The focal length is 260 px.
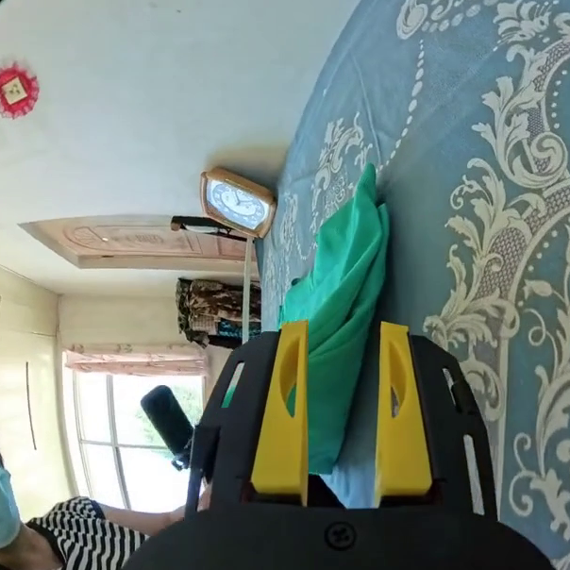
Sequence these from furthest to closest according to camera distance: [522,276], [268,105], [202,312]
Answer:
[202,312] > [268,105] > [522,276]

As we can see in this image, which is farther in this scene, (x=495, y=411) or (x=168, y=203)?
(x=168, y=203)

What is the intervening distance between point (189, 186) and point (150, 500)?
13.098ft

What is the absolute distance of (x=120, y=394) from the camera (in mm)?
3011

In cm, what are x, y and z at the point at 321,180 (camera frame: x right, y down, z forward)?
(6.4, -20.5, 50.2)

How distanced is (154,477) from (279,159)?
3.97 metres

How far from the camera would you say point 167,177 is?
3.595ft

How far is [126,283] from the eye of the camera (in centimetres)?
268.6

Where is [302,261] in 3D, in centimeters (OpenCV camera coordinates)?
(3.8, -5.3, 60.6)

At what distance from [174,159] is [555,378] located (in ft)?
3.95

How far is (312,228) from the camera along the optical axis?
542 millimetres

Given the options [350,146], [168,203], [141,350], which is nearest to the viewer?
[350,146]

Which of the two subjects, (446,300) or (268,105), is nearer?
(446,300)

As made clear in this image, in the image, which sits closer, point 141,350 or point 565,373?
point 565,373

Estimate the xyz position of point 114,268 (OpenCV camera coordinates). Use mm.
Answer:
(-1571, -202, 2231)

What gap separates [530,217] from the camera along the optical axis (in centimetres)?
9.8

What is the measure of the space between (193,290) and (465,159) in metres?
2.54

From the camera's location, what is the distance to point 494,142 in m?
0.12

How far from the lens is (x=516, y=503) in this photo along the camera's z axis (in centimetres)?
6.8

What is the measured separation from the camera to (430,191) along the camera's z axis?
188 millimetres

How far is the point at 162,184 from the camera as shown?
1.14 meters

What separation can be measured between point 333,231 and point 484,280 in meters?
0.23

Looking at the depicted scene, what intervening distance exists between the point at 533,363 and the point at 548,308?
0.03 meters
